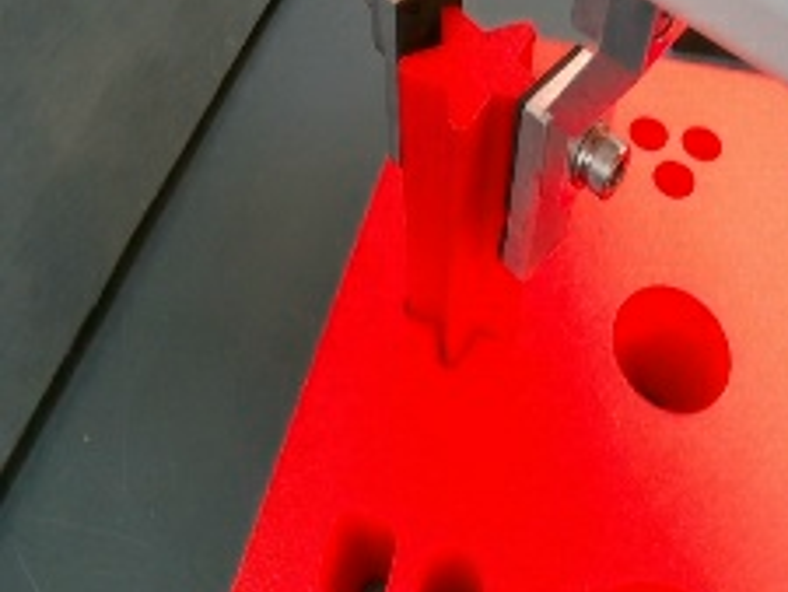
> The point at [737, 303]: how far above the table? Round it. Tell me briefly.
Its height is 5 centimetres.
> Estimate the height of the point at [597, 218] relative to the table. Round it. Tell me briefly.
It's 5 centimetres up.
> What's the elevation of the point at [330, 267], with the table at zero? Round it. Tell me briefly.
Its height is 0 centimetres.
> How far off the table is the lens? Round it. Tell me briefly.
The camera is at 20 centimetres.
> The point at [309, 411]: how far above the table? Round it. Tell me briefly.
It's 5 centimetres up.
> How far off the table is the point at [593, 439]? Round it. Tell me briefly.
Its height is 5 centimetres.
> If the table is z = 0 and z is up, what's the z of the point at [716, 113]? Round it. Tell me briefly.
Its height is 5 centimetres.
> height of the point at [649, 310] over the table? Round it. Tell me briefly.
It's 4 centimetres up.
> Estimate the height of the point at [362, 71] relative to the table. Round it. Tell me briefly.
It's 0 centimetres up.
